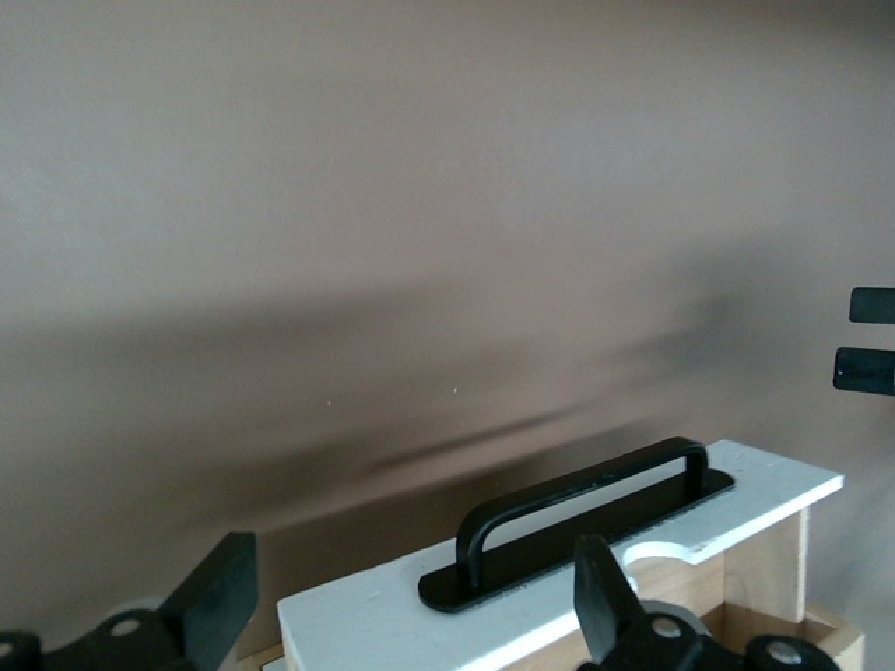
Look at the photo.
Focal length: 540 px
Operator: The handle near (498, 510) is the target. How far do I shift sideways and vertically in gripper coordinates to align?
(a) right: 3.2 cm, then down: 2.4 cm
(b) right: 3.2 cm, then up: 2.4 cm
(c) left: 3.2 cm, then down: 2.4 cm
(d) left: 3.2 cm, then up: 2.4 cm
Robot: a
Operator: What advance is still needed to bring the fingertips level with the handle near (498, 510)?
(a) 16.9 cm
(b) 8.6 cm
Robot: b
